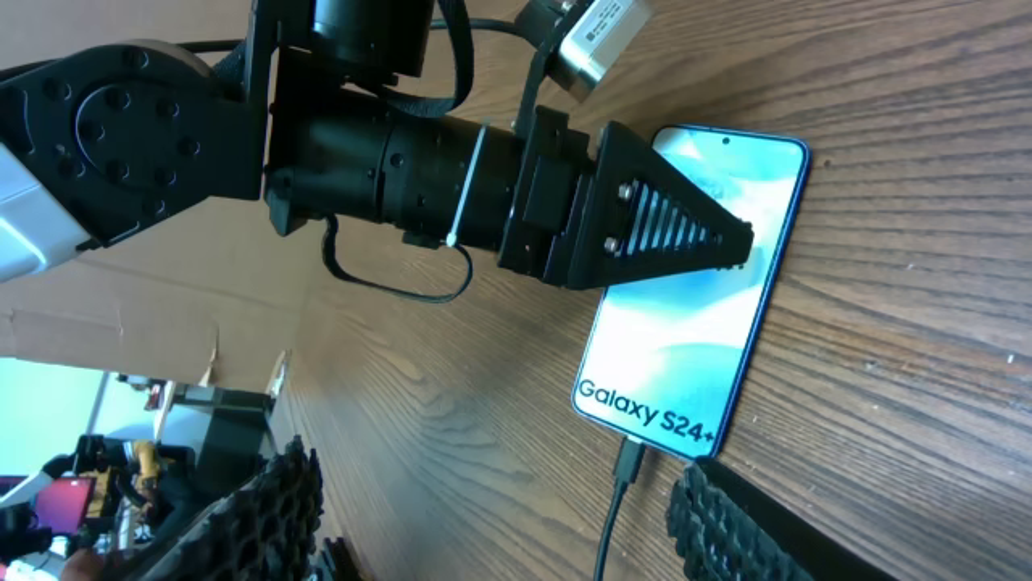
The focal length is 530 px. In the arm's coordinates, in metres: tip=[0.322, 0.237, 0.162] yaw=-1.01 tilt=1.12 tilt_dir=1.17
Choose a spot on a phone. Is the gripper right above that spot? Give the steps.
Phone: pixel (674, 333)
Where the gripper would land: (861, 496)
Error right in the image ≈ -0.068 m
Error up in the image ≈ 0.080 m
Image right, in the arm's axes = (cos(yaw), sin(yaw)) = (cos(-1.01), sin(-1.01)) = (0.532, -0.847)
Image up, in the arm's axes = (-sin(yaw), cos(yaw)) = (0.847, 0.532)
Move = error right * image right + error up * image up = -0.068 * (0.532, -0.847) + 0.080 * (0.847, 0.532) = (0.032, 0.100) m
Goal = tip + move = (0.322, 0.237) + (0.032, 0.100) = (0.354, 0.337) m
Distance to move = sqrt(0.032^2 + 0.100^2) = 0.105 m
Lined up (within 0.02 m)? 0.105 >= 0.02, so no
